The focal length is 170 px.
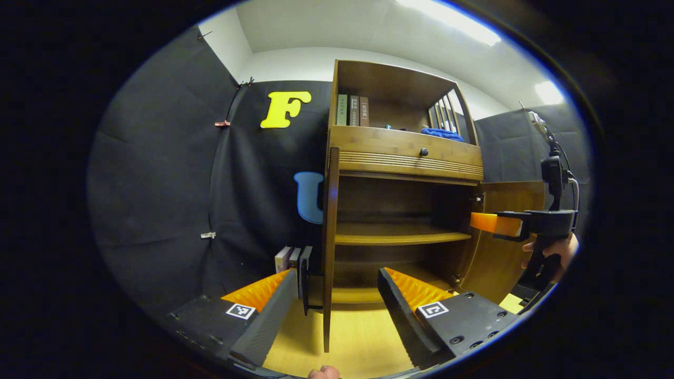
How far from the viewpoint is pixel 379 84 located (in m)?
0.65

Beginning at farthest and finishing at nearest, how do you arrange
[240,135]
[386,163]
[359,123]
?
[240,135] > [359,123] > [386,163]

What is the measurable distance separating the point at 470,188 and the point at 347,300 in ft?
2.13

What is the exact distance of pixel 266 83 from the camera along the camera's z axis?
845mm

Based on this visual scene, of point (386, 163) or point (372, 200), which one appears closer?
point (386, 163)

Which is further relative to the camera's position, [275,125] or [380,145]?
[275,125]

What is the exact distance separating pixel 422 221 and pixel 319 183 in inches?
22.41

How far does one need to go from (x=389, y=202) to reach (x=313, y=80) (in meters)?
1.04

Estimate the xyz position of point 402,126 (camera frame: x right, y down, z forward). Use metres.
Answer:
(0.370, -0.413, 0.817)

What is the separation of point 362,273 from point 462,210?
555 millimetres

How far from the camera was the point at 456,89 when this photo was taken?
48.8 cm

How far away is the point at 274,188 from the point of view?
84.5cm

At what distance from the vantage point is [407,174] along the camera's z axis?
446mm

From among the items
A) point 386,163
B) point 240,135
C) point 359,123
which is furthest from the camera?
point 240,135

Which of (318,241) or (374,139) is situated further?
(318,241)

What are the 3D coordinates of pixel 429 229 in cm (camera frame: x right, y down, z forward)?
(37.4, 17.0, 58.6)

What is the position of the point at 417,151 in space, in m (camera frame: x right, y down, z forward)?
(0.239, -0.135, 0.441)

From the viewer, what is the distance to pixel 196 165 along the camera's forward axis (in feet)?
2.05

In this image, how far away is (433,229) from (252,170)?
3.040 ft

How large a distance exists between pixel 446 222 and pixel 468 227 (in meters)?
0.16

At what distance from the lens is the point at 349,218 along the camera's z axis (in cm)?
77.6

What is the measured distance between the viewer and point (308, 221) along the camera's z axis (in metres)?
0.86

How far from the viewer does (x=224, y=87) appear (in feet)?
2.18
